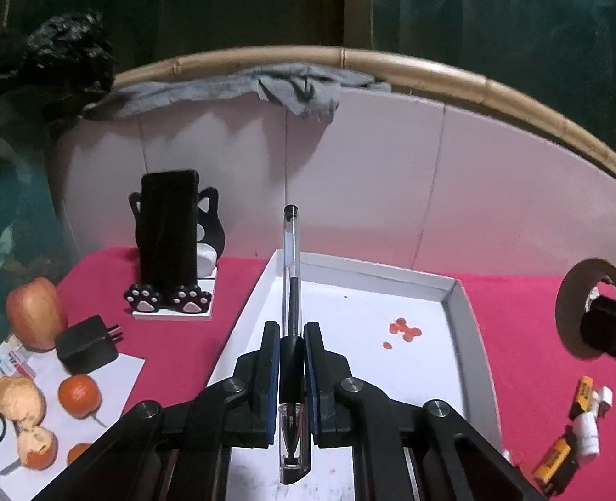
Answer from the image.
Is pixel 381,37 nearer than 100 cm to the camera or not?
yes
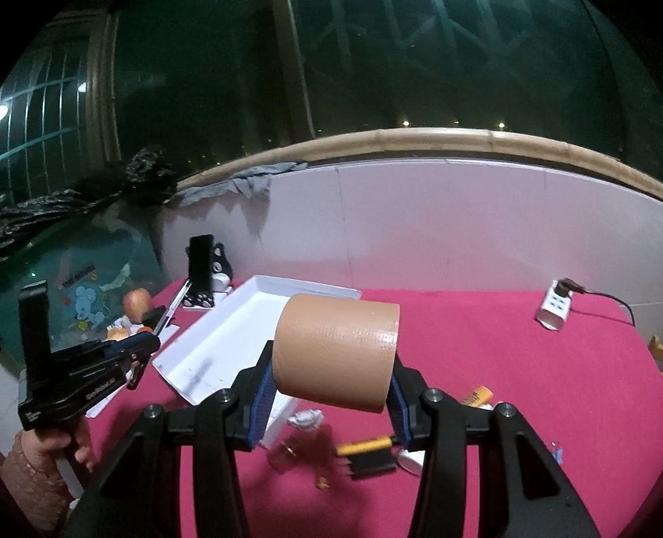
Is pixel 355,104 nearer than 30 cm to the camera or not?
no
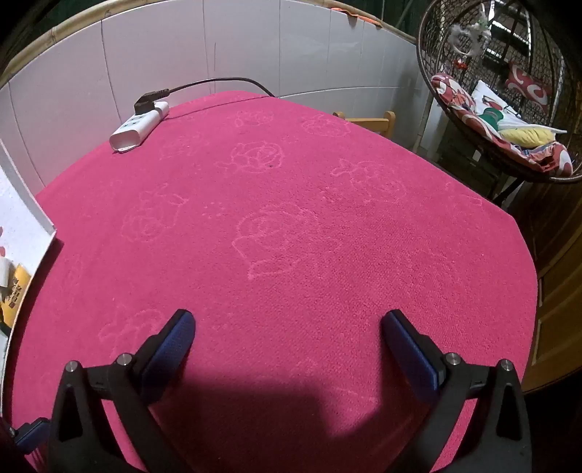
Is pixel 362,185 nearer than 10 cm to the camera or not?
no
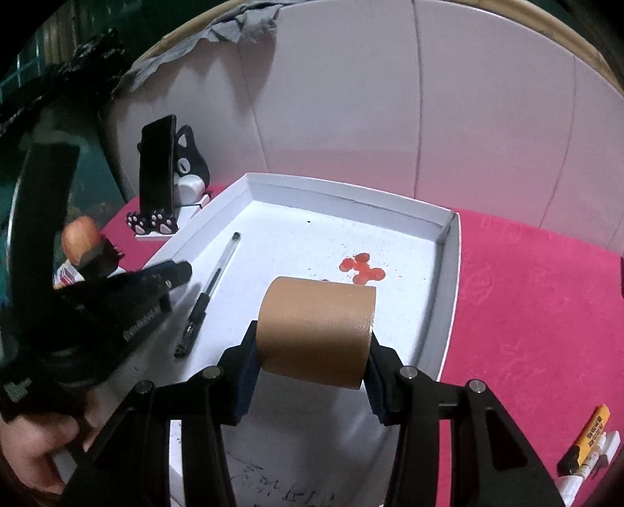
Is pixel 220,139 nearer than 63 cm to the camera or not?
yes
